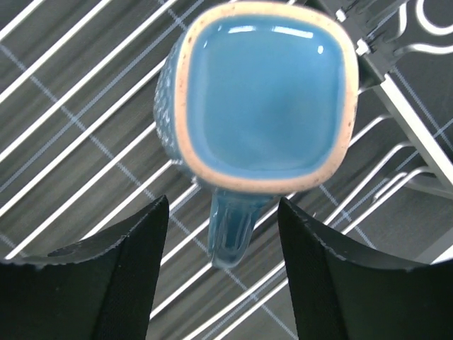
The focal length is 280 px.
1. hmm, the blue mug near (255,100)... left of my hand or right?
right
